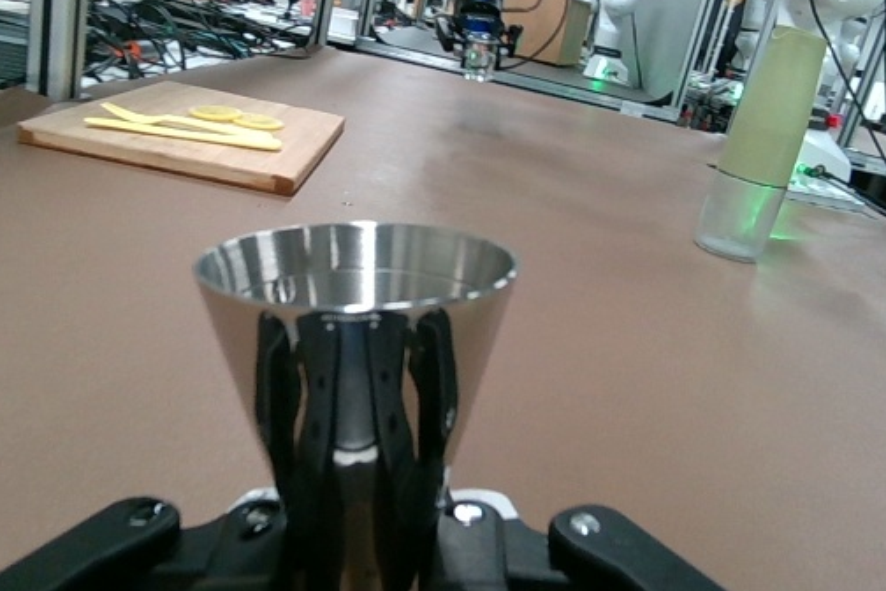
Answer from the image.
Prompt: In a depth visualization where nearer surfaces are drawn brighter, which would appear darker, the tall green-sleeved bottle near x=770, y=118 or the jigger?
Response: the tall green-sleeved bottle

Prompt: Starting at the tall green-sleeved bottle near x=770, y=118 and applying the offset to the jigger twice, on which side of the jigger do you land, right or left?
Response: left

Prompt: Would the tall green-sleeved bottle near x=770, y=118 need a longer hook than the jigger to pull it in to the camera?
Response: yes

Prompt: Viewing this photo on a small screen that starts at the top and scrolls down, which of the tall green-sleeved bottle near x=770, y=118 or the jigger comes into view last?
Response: the jigger

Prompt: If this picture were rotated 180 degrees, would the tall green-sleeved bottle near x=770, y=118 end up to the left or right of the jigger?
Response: left

